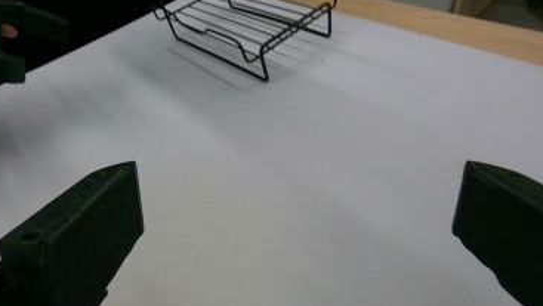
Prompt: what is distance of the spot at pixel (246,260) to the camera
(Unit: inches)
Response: 8.5 in

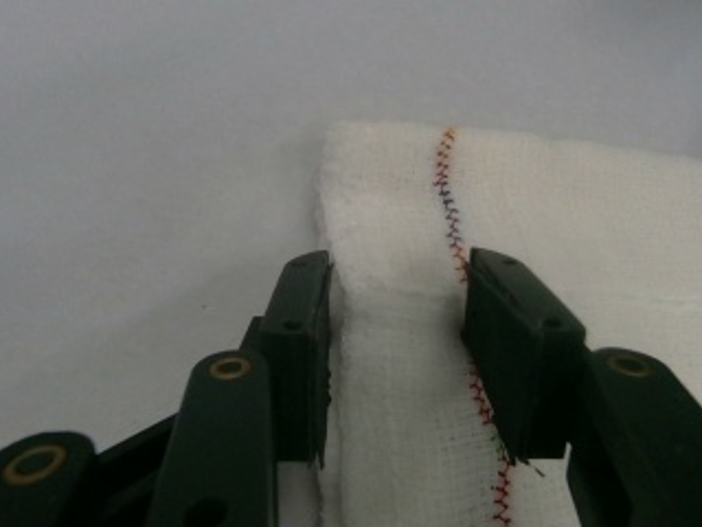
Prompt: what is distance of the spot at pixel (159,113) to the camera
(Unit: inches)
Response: 5.0 in

